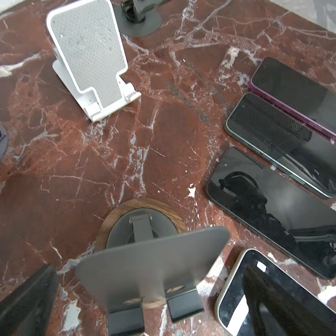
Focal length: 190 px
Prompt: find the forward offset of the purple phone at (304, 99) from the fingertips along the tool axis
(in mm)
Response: 214 mm

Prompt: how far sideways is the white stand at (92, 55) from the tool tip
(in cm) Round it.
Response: 6 cm left

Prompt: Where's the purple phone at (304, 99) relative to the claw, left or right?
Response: right

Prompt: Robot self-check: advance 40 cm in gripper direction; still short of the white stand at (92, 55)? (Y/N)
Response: N

